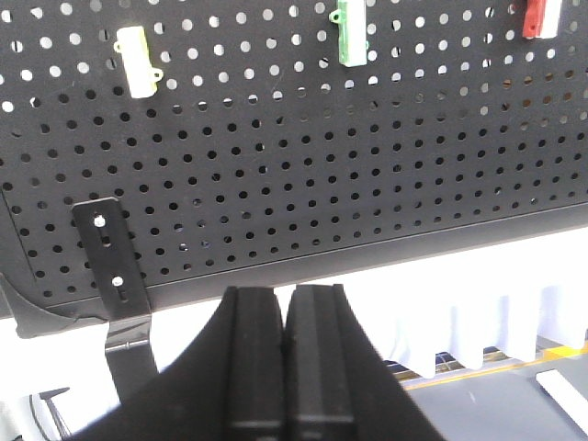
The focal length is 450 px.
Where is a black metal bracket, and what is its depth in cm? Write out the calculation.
Location: (101, 222)
Edge pixels: (103, 301), (145, 291)
Span in pixels = √((145 - 103)² + (301 - 291)²) = 43 px
Physical span ≈ 2.9 cm
Distance = focal length · physical span / span in pixels = 450 · 2.9 / 43 = 30.3 cm
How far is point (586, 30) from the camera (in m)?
0.302
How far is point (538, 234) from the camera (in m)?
0.358
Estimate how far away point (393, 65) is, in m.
0.288
